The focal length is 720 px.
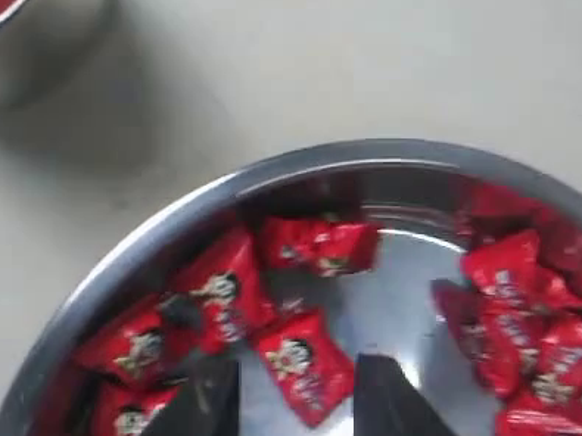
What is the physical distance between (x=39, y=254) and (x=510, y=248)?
0.154m

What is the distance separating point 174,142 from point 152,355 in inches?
2.79

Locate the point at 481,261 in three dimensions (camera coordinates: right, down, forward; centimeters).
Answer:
(6.4, 1.5, 24.4)

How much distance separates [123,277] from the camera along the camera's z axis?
0.678ft

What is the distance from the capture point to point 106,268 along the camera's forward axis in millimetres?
203

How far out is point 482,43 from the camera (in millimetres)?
256

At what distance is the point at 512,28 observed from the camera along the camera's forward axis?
25.7 centimetres

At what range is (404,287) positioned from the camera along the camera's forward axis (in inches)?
9.90

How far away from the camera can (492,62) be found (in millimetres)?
256

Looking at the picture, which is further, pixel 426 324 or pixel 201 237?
pixel 426 324

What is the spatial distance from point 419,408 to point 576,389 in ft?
0.517

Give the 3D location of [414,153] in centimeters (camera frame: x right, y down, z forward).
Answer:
(3.6, -1.9, 21.3)

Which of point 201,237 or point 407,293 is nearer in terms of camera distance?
point 201,237

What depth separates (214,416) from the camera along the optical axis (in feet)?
0.306

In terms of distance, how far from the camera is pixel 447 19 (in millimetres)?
254

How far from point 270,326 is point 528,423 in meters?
0.092

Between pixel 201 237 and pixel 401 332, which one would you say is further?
pixel 401 332

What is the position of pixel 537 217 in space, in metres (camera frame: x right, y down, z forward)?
(0.078, 0.000, 0.231)

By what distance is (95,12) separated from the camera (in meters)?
0.234

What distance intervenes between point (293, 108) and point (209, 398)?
0.162 m

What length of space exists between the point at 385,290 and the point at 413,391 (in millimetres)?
148
